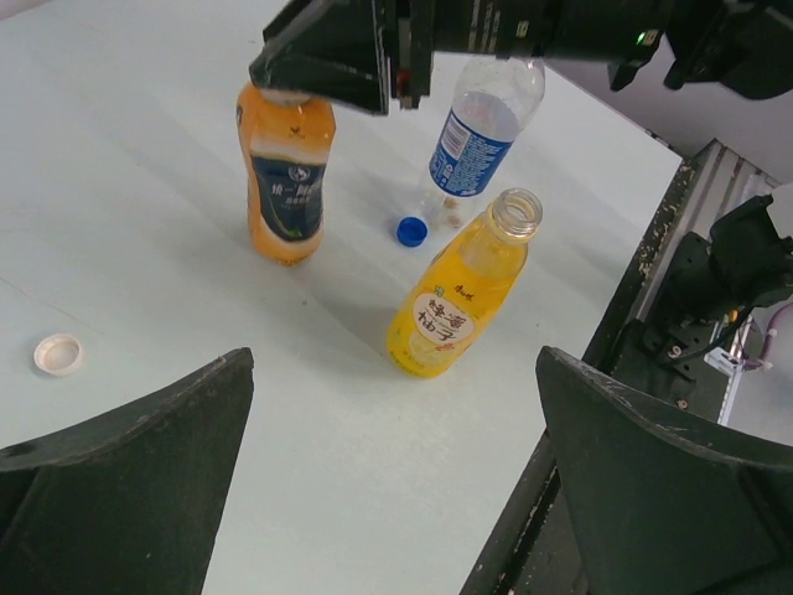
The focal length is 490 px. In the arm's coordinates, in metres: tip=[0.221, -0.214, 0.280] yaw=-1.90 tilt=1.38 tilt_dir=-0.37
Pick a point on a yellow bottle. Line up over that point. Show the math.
Yellow bottle: at (466, 284)
Going straight down, the gripper lands at: (325, 483)
Gap right in the image ≈ 0.070 m
Gap up in the image ≈ 0.101 m
Image right, in the arm's axes = (cos(yaw), sin(yaw)) = (cos(-1.90), sin(-1.90)) = (-0.323, -0.946)
Image up, in the arm's axes = (-sin(yaw), cos(yaw)) = (0.946, -0.323)
Move = gap right × image right + gap up × image up = 0.070 × (-0.323, -0.946) + 0.101 × (0.946, -0.323) = (0.073, -0.099) m
Target = tip + move = (0.221, -0.214) + (0.073, -0.099) = (0.294, -0.313) m
Length of the move = √(0.073² + (-0.099)²) = 0.123 m
Lined up before moving (within 0.02 m)? 0.123 ≥ 0.02, so no
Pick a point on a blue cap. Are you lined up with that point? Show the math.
Blue cap: at (411, 232)
Going straight down, the gripper lands at: (325, 483)
Gap right in the image ≈ 0.072 m
Gap up in the image ≈ 0.251 m
Image right, in the arm's axes = (cos(yaw), sin(yaw)) = (cos(-1.90), sin(-1.90)) = (-0.323, -0.946)
Image up, in the arm's axes = (-sin(yaw), cos(yaw)) = (0.946, -0.323)
Move = gap right × image right + gap up × image up = 0.072 × (-0.323, -0.946) + 0.251 × (0.946, -0.323) = (0.214, -0.149) m
Target = tip + move = (0.221, -0.214) + (0.214, -0.149) = (0.435, -0.363) m
Length of the move = √(0.214² + (-0.149)²) = 0.261 m
Lined up (within 0.02 m)? 0.261 ≥ 0.02, so no
